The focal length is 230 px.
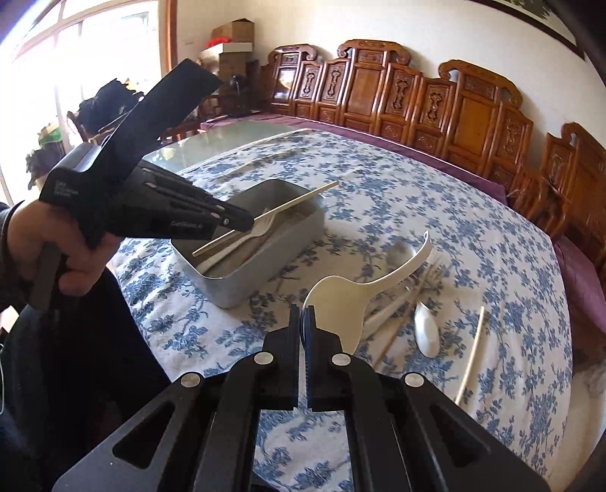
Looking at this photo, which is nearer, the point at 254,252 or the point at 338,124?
the point at 254,252

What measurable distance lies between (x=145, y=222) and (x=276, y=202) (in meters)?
0.307

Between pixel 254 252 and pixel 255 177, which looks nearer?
pixel 254 252

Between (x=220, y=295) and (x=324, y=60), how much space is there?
1.788 m

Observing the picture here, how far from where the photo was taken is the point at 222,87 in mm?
1500

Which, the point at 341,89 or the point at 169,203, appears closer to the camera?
the point at 169,203

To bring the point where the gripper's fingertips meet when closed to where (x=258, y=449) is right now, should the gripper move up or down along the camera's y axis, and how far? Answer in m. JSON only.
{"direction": "down", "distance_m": 0.135}

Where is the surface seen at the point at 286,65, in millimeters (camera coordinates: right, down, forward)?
(-123, -1558, 1437)

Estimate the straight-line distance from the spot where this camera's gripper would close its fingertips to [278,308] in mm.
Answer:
140

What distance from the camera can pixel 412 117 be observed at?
1.076 meters

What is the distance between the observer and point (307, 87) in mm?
1422

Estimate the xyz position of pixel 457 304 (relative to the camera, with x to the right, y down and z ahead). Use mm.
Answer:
(214, 67, 265)

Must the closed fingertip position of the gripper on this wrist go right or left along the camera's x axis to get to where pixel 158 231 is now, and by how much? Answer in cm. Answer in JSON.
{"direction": "left", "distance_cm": 8.3}

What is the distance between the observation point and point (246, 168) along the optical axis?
1.770ft

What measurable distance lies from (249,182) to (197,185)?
0.124 m

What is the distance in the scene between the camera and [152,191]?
116 millimetres

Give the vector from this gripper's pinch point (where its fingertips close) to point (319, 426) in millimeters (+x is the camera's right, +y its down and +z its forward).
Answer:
(15, 118, 41)

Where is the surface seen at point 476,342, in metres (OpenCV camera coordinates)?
(0.220, 0.110, 0.218)

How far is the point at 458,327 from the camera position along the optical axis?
0.784ft

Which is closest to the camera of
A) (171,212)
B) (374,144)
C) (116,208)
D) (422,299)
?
(116,208)

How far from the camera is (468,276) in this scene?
0.984 ft

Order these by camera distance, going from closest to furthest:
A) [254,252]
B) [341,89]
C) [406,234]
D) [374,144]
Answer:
1. [254,252]
2. [406,234]
3. [374,144]
4. [341,89]

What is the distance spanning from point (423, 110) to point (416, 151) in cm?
28.0

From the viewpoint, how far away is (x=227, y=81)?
151.2 cm

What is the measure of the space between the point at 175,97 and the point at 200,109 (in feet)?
6.227

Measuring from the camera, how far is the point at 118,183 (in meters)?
0.092

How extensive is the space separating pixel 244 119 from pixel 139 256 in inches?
62.17
